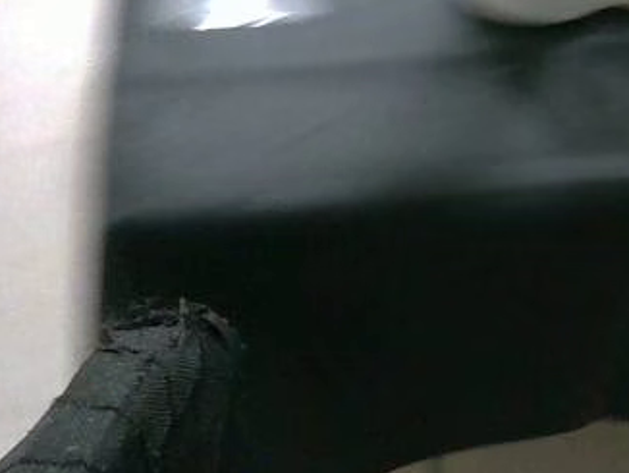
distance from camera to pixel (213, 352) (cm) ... 9.4
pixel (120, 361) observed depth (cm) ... 8.4
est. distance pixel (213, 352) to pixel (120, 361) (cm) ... 1.3
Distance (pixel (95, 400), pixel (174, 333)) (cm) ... 1.6
